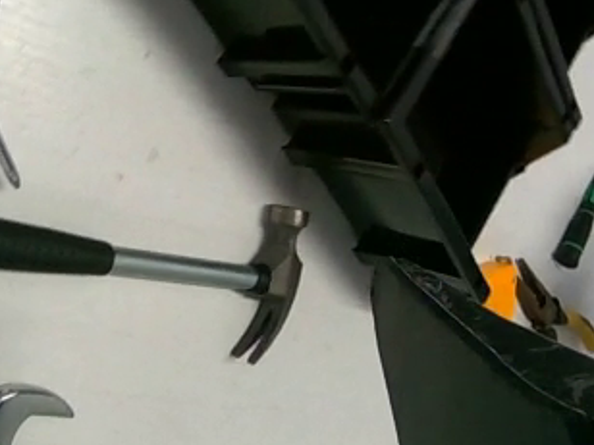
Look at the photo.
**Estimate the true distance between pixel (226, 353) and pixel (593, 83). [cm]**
41.3 cm

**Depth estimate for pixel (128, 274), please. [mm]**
330 mm

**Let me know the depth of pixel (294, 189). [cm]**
40.7 cm

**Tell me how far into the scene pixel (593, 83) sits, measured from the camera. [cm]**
64.3 cm

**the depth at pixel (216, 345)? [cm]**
38.4 cm

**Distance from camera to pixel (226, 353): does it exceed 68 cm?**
nope

